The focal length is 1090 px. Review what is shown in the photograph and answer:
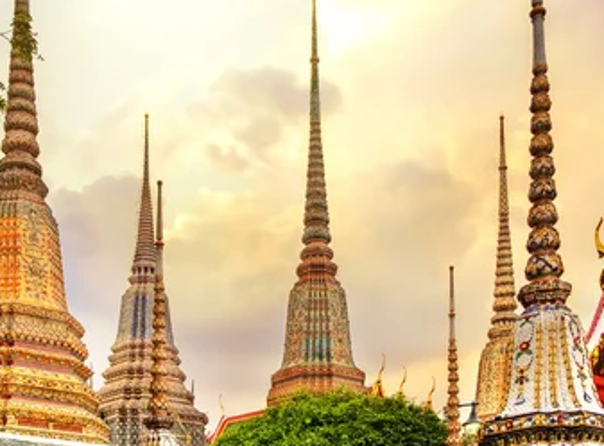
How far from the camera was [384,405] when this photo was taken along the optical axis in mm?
23039

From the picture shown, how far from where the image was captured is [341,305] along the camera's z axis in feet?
135

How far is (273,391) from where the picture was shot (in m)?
40.6

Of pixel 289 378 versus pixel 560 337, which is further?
pixel 289 378

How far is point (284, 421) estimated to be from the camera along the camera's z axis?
2316 centimetres

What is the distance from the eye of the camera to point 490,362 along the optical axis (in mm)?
34497

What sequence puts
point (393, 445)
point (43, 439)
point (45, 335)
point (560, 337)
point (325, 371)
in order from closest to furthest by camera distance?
point (560, 337) < point (393, 445) < point (43, 439) < point (45, 335) < point (325, 371)

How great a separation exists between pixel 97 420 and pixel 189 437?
11.4 metres

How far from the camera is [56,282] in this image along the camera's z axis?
34204 mm

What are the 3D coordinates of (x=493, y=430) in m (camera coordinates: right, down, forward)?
(1.27, 1.38, 7.35)

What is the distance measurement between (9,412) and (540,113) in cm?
2519

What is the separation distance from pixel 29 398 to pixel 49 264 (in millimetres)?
4802

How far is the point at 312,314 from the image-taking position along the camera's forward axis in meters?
40.6

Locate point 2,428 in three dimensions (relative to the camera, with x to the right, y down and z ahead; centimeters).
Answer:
(-823, 567, 2983)

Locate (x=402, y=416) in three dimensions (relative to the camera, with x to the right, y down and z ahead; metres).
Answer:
(2.06, 3.99, 22.73)

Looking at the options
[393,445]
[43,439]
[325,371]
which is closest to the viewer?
[393,445]

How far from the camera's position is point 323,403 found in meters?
23.4

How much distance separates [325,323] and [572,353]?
3326cm

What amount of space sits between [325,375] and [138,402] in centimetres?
763

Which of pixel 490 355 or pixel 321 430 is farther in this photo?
pixel 490 355

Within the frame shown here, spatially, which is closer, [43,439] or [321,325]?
[43,439]

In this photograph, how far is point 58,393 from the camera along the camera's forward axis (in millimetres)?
31801

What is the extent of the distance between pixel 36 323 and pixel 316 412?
1263 centimetres
